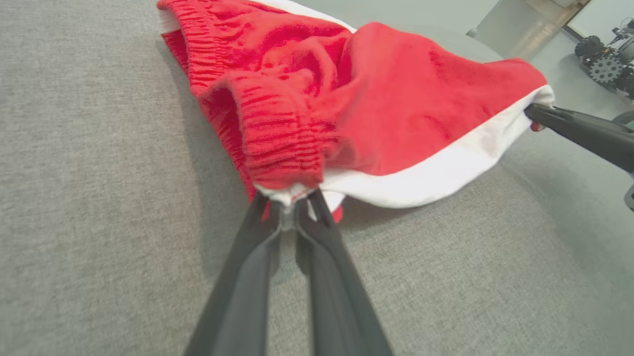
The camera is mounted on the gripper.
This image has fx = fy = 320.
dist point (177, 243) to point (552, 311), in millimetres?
Approx. 230 mm

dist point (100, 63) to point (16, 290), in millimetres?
Approx. 121 mm

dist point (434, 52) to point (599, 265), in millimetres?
Approx. 224 mm

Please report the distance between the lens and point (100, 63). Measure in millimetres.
Approx. 155 mm

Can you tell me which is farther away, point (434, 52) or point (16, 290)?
Point (434, 52)

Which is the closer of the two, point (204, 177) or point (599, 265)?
Point (204, 177)

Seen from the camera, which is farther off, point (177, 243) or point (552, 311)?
Point (552, 311)

